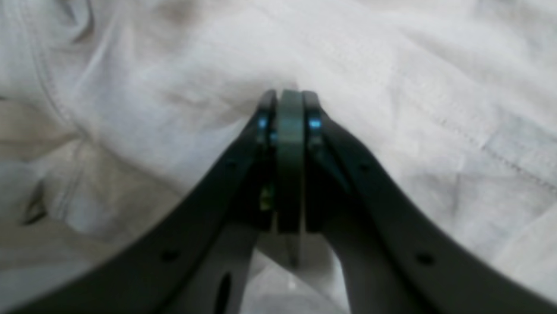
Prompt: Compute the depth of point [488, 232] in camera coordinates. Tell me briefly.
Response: The camera depth at point [488, 232] is 121 millimeters.

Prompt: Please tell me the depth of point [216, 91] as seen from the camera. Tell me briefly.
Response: From the lens, point [216, 91] is about 119 millimeters away.

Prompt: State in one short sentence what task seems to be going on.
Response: A gripper seems to be handling a piece of cloth.

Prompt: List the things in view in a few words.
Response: Crumpled whitish fabric, dark gripper

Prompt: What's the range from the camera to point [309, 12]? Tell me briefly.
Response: The depth of point [309, 12] is 114 millimeters.

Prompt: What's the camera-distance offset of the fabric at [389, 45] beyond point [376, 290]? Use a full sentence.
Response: Along the viewing axis, the fabric at [389, 45] lies beyond point [376, 290] by 46 millimeters.

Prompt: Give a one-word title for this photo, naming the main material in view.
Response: Fabric

